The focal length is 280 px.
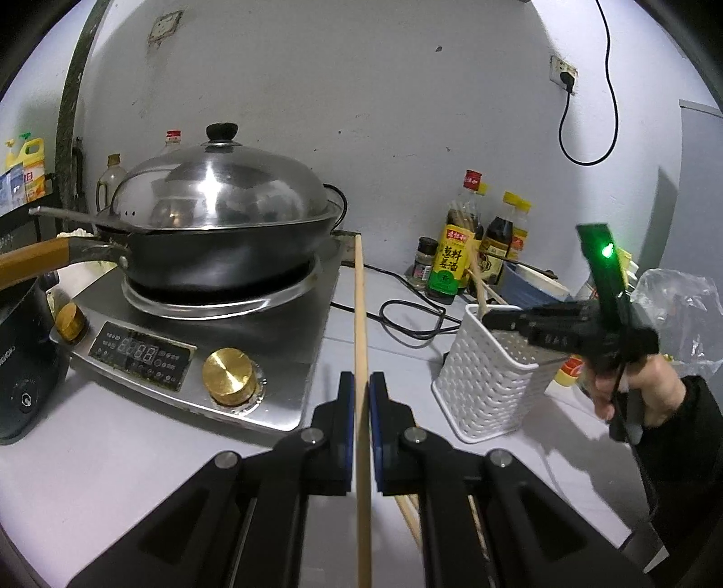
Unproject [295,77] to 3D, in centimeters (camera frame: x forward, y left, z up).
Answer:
(41.3, 12.8, 47.6)

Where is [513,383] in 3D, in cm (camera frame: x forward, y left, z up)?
(21.0, -13.6, -6.6)

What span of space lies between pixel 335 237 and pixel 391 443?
0.549 metres

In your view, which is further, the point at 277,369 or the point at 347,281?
the point at 347,281

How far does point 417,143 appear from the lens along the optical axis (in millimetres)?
492

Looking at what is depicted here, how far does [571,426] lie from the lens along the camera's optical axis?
282 millimetres

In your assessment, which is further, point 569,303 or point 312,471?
point 569,303

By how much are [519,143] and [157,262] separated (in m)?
0.692

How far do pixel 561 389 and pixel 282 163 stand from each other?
51.7 centimetres

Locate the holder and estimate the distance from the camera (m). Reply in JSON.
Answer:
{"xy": [490, 376], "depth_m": 0.228}

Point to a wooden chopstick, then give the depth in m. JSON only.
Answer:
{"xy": [360, 317], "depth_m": 0.156}

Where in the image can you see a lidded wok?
(222,222)

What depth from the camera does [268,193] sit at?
24.6 centimetres

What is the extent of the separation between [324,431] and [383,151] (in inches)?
21.96

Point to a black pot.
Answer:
(23,362)

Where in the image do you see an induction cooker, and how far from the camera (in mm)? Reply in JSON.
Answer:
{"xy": [181, 344], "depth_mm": 209}

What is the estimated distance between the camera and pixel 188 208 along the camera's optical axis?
19.9cm

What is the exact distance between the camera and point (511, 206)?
49.6 cm

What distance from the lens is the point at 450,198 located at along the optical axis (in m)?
0.550

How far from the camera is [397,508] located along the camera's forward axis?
0.191 m

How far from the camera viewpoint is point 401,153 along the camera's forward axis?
505mm

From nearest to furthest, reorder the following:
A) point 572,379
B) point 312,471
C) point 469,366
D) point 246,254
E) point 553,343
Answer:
point 312,471, point 553,343, point 246,254, point 469,366, point 572,379
